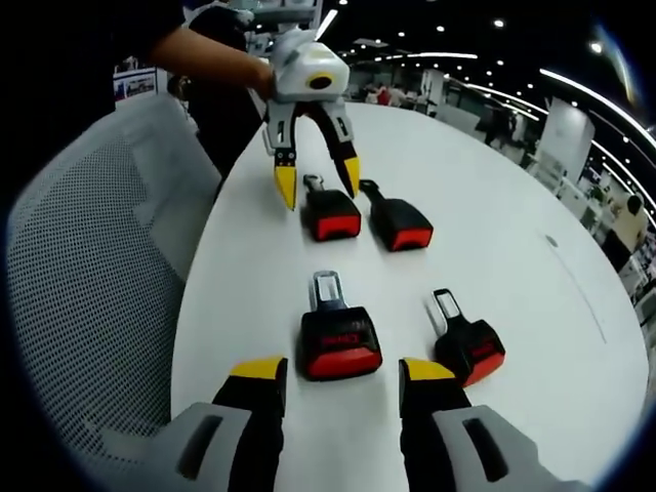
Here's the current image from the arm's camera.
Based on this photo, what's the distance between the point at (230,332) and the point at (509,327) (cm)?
around 27.1 cm
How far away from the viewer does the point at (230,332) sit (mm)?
around 153 mm
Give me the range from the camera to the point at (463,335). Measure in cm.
around 13.2 cm
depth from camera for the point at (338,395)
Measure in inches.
around 5.0 in
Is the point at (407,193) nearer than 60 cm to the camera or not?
yes
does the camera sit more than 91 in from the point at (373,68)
yes
